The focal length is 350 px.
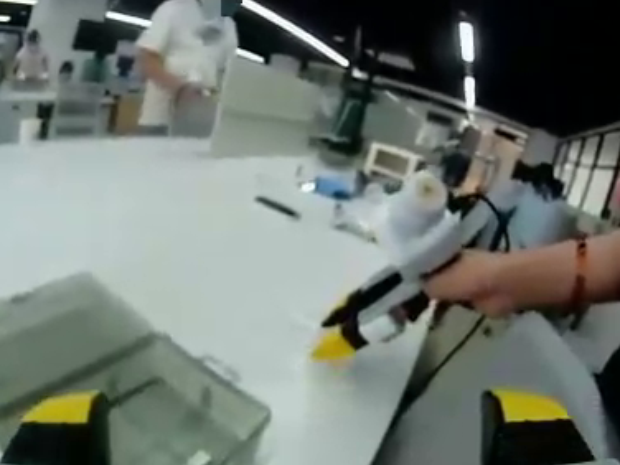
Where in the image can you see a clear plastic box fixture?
(165, 431)

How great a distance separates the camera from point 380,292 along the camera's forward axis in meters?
0.37

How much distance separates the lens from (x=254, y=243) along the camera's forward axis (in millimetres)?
595

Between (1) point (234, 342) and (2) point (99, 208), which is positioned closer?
(1) point (234, 342)

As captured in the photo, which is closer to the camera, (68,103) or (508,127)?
(68,103)

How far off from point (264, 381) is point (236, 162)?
3.257ft

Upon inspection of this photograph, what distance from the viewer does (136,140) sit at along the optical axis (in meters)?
1.15

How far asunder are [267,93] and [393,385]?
1.22 meters

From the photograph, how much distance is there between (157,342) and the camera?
0.837ft

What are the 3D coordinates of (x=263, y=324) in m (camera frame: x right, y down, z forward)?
(-0.053, 0.105, 0.391)

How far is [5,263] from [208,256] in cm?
29.7

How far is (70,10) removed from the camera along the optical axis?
328.3 centimetres

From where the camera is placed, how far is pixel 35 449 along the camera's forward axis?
58mm

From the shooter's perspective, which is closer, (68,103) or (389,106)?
(68,103)

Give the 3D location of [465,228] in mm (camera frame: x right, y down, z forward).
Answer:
(136, -4, 286)

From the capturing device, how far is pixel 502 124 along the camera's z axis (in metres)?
5.44

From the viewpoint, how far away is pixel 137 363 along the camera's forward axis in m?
0.24

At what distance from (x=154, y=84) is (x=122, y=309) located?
4.612 feet

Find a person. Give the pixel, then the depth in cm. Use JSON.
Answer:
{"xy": [187, 43], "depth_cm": 135.6}
